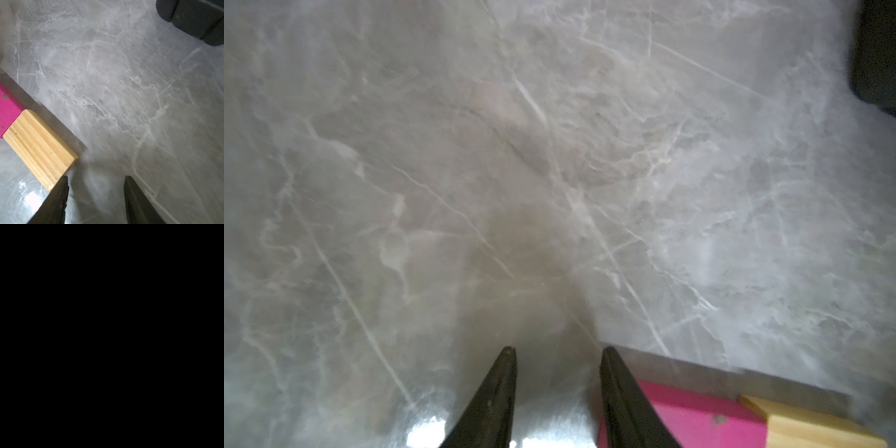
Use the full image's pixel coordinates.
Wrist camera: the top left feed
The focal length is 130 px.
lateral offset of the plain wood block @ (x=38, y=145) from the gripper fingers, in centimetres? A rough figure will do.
5 centimetres left
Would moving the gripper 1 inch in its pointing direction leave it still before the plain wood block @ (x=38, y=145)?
no
